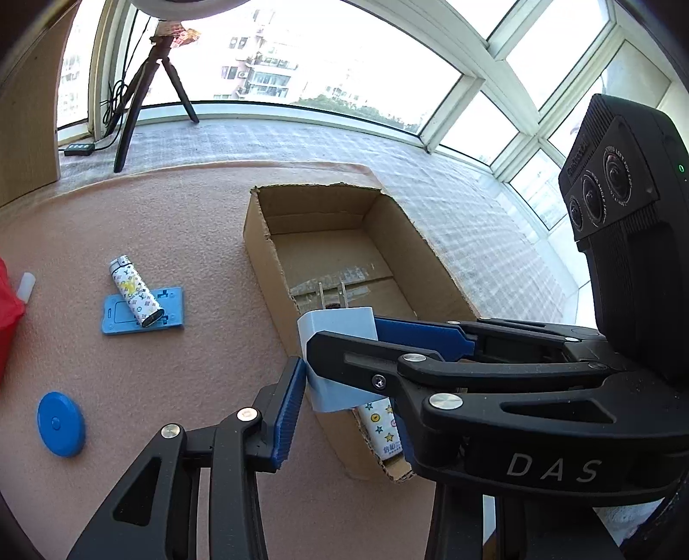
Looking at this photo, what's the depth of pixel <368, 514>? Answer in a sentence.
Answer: In this image, the depth of pixel <368, 514> is roughly 16.1 centimeters.
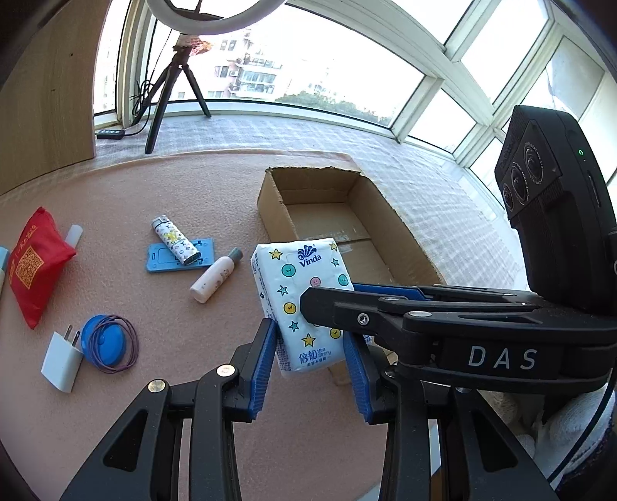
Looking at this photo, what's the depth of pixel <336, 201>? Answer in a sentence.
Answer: In this image, the depth of pixel <336, 201> is roughly 37.9 centimeters.
